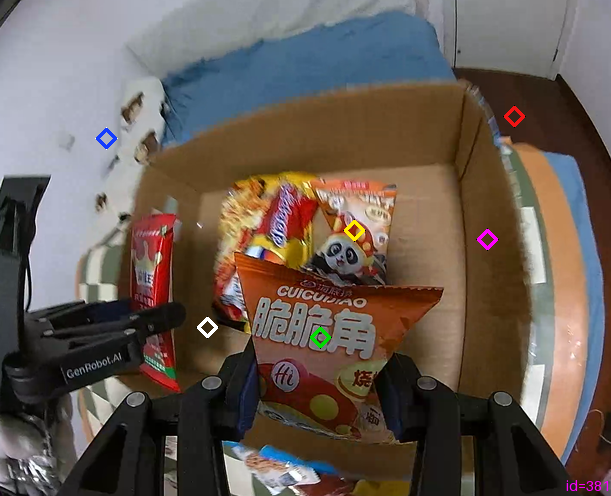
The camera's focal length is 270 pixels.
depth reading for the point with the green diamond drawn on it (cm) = 8
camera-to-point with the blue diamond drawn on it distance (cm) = 96
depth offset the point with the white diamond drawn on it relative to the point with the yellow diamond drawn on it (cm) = 7
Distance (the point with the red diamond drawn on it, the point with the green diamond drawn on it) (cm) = 161
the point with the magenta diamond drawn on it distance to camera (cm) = 15
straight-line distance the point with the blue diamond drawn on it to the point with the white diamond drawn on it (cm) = 129
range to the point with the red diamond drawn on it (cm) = 97
